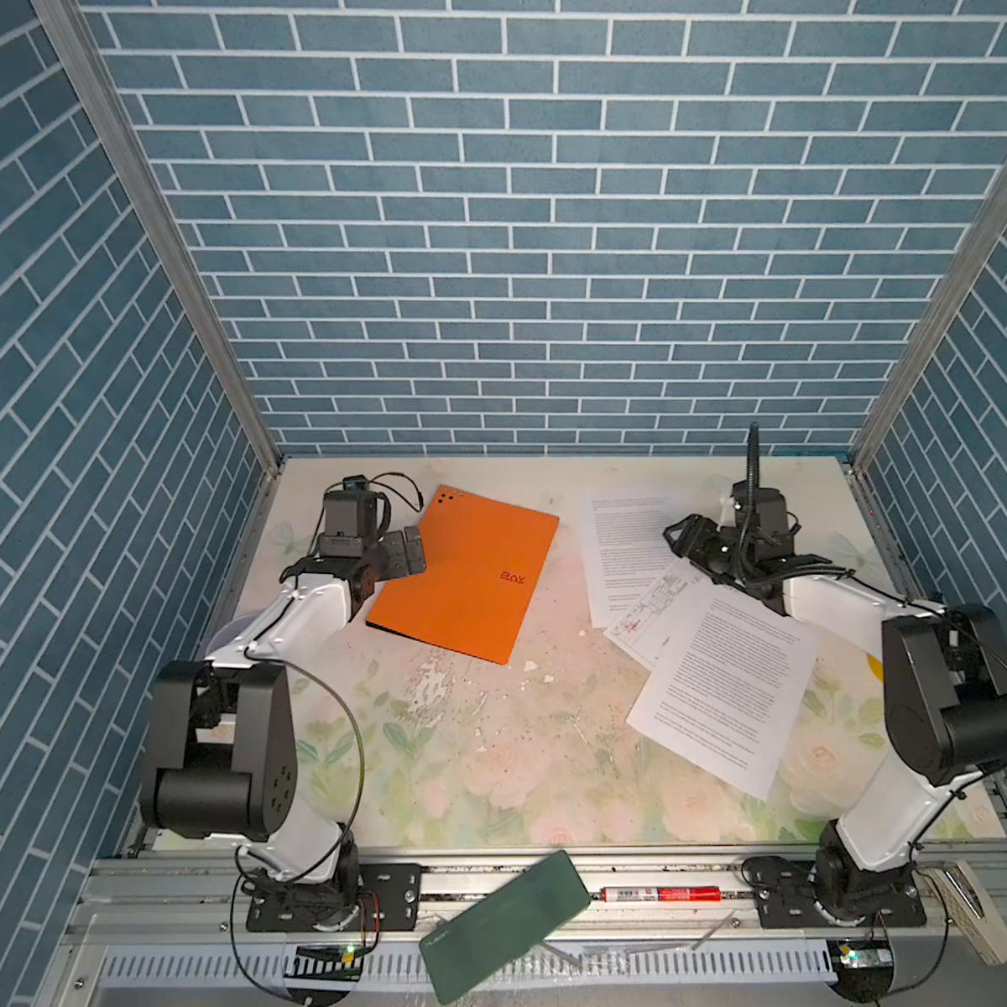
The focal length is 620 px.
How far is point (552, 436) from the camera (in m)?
1.241
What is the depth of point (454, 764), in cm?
85.8
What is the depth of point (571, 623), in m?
1.008
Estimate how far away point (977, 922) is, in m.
0.714
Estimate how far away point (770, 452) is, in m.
1.290
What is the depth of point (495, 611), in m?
1.010
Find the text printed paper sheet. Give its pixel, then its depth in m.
(718, 693), 0.928 m
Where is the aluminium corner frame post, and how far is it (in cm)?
(947, 318), 101.7 cm
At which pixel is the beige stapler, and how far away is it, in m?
(968, 909), 0.726 m
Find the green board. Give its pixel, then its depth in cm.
(553, 881), 75.0 cm
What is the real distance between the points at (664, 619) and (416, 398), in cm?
60.9
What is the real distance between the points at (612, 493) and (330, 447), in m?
0.584
